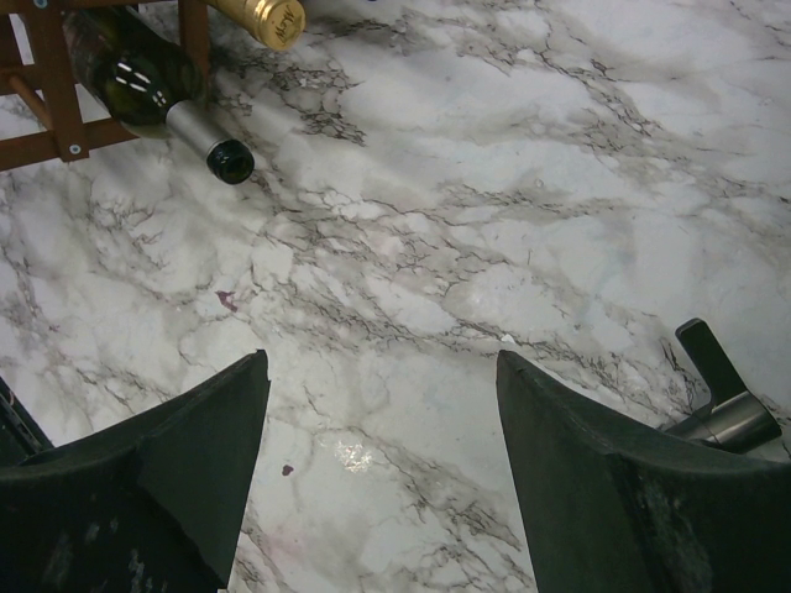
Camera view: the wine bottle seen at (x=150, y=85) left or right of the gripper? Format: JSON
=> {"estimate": "left"}
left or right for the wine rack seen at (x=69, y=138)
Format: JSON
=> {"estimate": "left"}
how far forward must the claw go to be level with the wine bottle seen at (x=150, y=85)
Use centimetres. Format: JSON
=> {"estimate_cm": 26}
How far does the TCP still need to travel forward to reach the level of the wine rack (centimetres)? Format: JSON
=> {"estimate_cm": 25}
